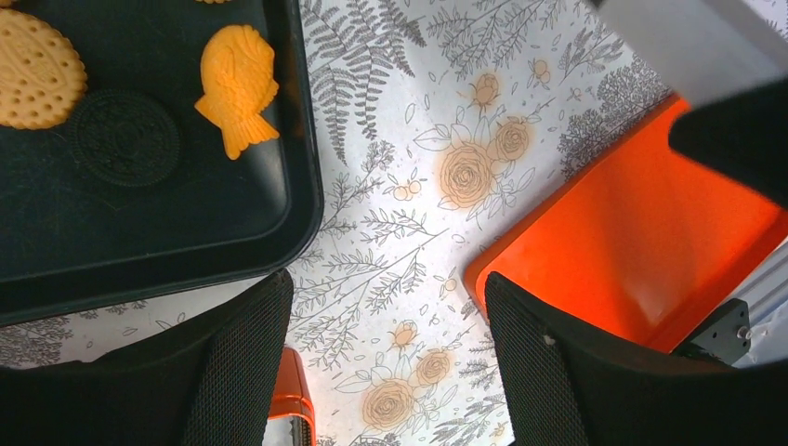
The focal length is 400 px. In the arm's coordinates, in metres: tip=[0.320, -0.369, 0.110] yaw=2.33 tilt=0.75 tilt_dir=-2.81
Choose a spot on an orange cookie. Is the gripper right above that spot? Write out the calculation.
Orange cookie: pixel (42, 69)
Going straight down, the gripper lands at: (331, 225)
Offset right in the picture ≈ -0.127 m
Offset up in the picture ≈ 0.079 m
Picture right, in the arm's axes = (cos(yaw), sin(yaw)) = (cos(2.33), sin(2.33)) = (-0.688, 0.725)
Picture up, in the arm's axes = (-sin(yaw), cos(yaw)) = (-0.725, -0.688)
Move = offset right × picture right + offset up × picture up = -0.127 × (-0.688, 0.725) + 0.079 × (-0.725, -0.688) = (0.030, -0.146) m
New position = tip + move = (0.320, -0.369) + (0.030, -0.146) = (0.350, -0.515) m
Distance to move = √(0.030² + (-0.146)²) = 0.149 m
Lined up (within 0.02 m)? 0.149 ≥ 0.02, so no
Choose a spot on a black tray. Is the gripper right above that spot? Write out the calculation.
Black tray: pixel (108, 245)
Going straight down, the gripper lands at: (331, 225)
Offset right in the picture ≈ -0.116 m
Offset up in the picture ≈ -0.003 m
Picture right, in the arm's axes = (cos(yaw), sin(yaw)) = (cos(2.33), sin(2.33)) = (-0.688, 0.725)
Picture up, in the arm's axes = (-sin(yaw), cos(yaw)) = (-0.725, -0.688)
Move = offset right × picture right + offset up × picture up = -0.116 × (-0.688, 0.725) + (-0.003) × (-0.725, -0.688) = (0.082, -0.082) m
New position = tip + move = (0.320, -0.369) + (0.082, -0.082) = (0.402, -0.451) m
Distance to move = √(0.082² + (-0.082)²) = 0.116 m
Lined up (within 0.02 m)? 0.116 ≥ 0.02, so no
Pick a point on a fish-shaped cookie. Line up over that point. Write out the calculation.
Fish-shaped cookie: pixel (236, 65)
Going straight down, the gripper lands at: (331, 225)
Offset right in the picture ≈ -0.048 m
Offset up in the picture ≈ 0.086 m
Picture right, in the arm's axes = (cos(yaw), sin(yaw)) = (cos(2.33), sin(2.33)) = (-0.688, 0.725)
Picture up, in the arm's axes = (-sin(yaw), cos(yaw)) = (-0.725, -0.688)
Move = offset right × picture right + offset up × picture up = -0.048 × (-0.688, 0.725) + 0.086 × (-0.725, -0.688) = (-0.029, -0.094) m
New position = tip + move = (0.320, -0.369) + (-0.029, -0.094) = (0.291, -0.463) m
Distance to move = √((-0.029)² + (-0.094)²) = 0.098 m
Lined up before the move (within 0.02 m)? 0.098 ≥ 0.02, so no
